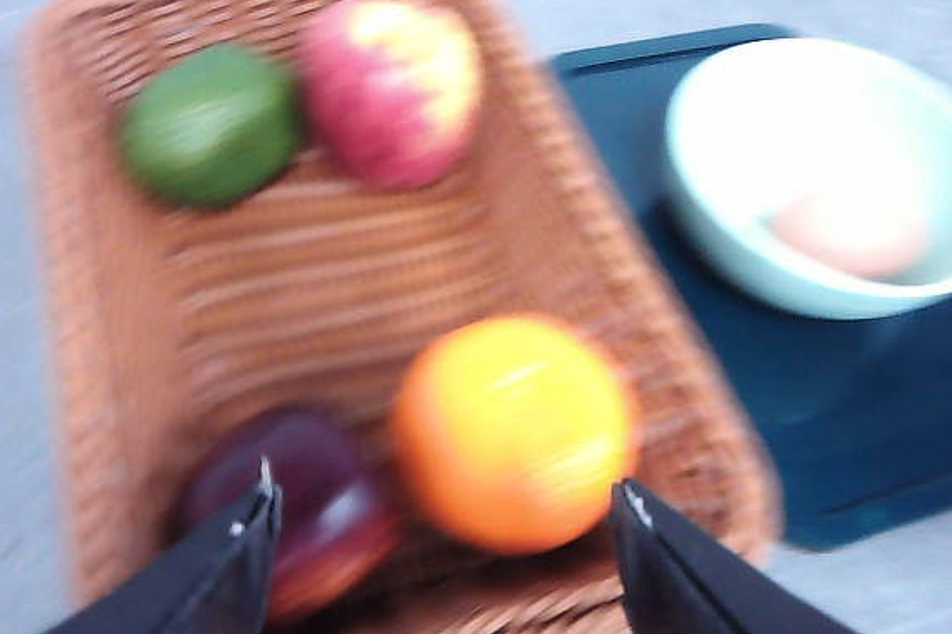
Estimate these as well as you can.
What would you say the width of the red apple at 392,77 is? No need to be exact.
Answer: ~0.07 metres
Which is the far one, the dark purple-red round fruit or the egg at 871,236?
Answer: the egg
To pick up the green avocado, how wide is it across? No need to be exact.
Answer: ~0.07 metres
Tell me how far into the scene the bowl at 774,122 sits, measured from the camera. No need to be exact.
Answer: ~0.36 metres
